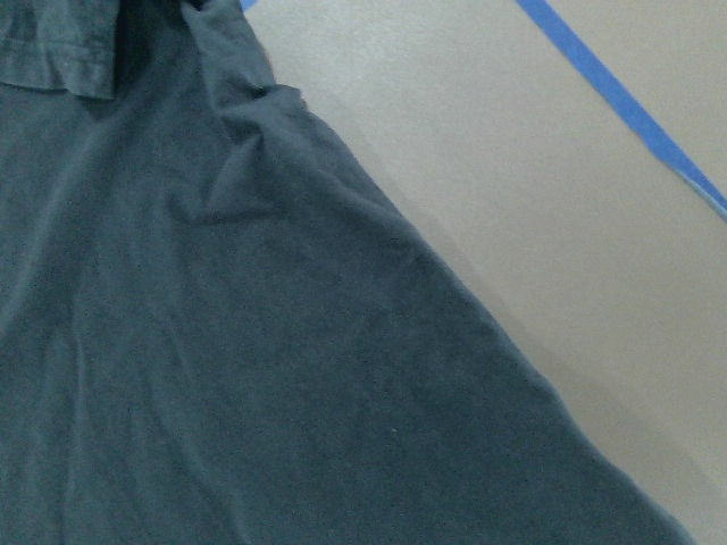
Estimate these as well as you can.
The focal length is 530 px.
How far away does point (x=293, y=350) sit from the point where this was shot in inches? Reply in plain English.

The range from the camera to point (x=293, y=350) is 9.6 inches.

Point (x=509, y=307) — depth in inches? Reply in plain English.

The camera depth at point (x=509, y=307) is 9.2 inches.

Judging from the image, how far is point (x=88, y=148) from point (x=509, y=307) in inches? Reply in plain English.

The actual distance between point (x=88, y=148) and point (x=509, y=307) is close to 9.1 inches.

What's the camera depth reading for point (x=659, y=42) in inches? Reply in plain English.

Point (x=659, y=42) is at a depth of 9.0 inches.

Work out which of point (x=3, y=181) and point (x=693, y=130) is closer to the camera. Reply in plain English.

Of point (x=693, y=130) and point (x=3, y=181), the one nearer the lens is point (x=693, y=130).

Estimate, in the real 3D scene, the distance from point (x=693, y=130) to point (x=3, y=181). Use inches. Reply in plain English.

The estimated distance from point (x=3, y=181) to point (x=693, y=130) is 13.6 inches.

